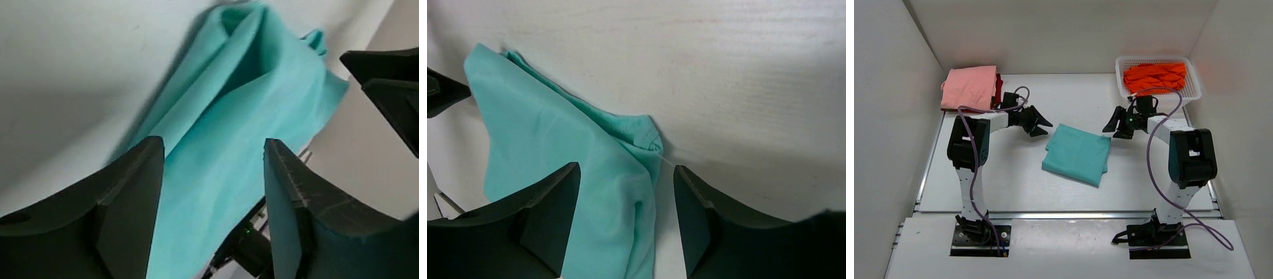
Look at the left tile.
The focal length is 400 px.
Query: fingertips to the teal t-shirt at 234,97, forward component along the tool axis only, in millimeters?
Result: 52
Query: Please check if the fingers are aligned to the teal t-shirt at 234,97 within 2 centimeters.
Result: no
